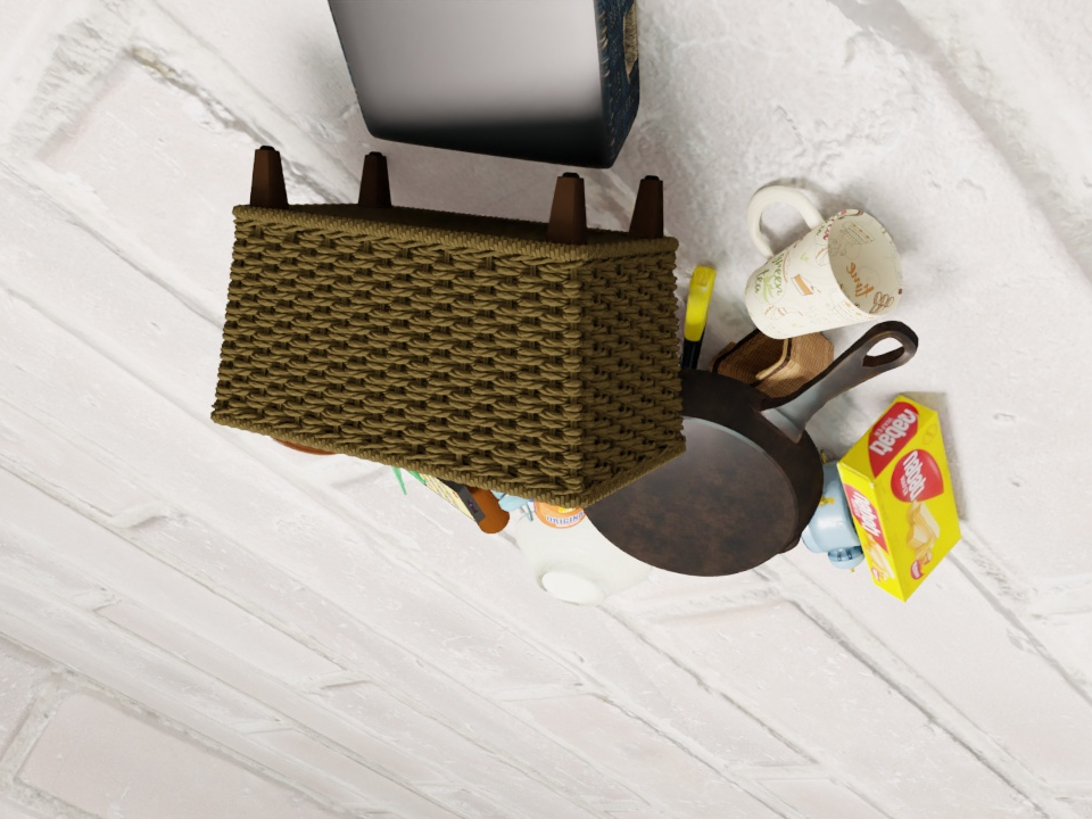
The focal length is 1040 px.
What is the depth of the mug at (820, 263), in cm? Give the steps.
Opposite edges: (745, 284), (902, 283)
Real size ≈ 11.7 cm
Size in the image = sqrt((902 - 745)^2 + (284 - 283)^2) = 157 px
Distance = focal length * real size / size in the image = 1040 * 11.7 / 157 = 77.5 cm
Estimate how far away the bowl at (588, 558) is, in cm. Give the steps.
Opposite edges: (517, 518), (615, 594)
Real size ≈ 15.2 cm
Size in the image = sqrt((615 - 517)^2 + (594 - 518)^2) = 124 px
Distance = focal length * real size / size in the image = 1040 * 15.2 / 124 = 127.5 cm
